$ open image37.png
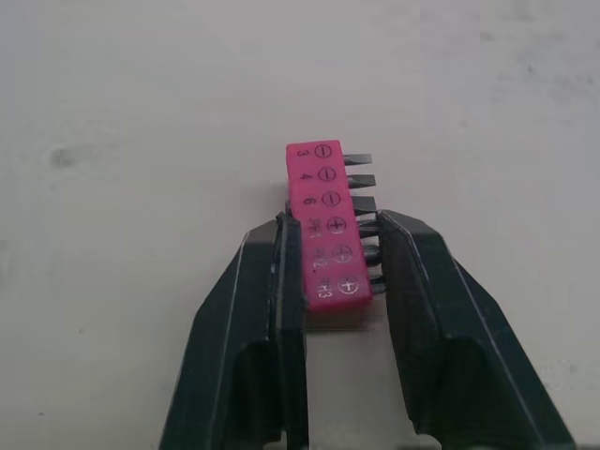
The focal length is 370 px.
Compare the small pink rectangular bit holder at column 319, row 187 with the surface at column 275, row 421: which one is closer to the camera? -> The surface at column 275, row 421.
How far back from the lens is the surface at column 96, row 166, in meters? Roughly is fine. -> 0.13 m.
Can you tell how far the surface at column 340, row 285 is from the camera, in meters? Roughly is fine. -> 0.08 m.
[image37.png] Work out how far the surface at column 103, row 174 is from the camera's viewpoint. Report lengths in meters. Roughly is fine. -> 0.13 m.
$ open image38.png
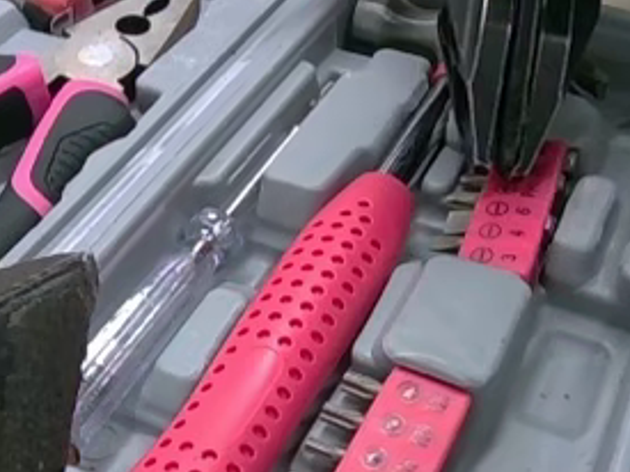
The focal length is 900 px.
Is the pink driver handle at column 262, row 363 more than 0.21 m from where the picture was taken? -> No.
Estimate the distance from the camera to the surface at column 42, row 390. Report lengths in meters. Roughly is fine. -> 0.08 m.
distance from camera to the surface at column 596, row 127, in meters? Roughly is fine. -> 0.22 m.
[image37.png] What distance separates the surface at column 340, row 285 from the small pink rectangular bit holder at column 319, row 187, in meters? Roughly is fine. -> 0.03 m.
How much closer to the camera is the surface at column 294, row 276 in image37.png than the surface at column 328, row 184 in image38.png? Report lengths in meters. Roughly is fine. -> 0.13 m.
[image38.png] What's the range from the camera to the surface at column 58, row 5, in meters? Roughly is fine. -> 0.26 m.
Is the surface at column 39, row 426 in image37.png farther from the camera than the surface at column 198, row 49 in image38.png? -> No.
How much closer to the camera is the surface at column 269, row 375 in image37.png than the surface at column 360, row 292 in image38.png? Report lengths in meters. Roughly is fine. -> 0.11 m.
